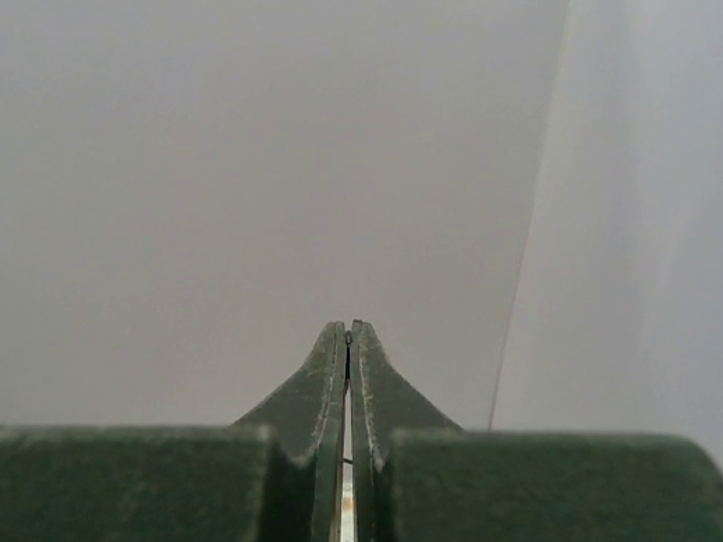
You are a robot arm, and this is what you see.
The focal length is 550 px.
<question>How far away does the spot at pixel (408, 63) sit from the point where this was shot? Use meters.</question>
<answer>0.616</answer>
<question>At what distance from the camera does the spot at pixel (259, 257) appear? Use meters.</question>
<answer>0.687</answer>
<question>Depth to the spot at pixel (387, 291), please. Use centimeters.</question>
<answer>75.0</answer>
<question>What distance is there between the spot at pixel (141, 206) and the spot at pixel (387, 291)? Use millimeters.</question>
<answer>332</answer>
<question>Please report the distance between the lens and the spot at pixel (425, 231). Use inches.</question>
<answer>28.4</answer>
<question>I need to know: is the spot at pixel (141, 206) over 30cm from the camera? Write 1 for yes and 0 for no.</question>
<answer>1</answer>
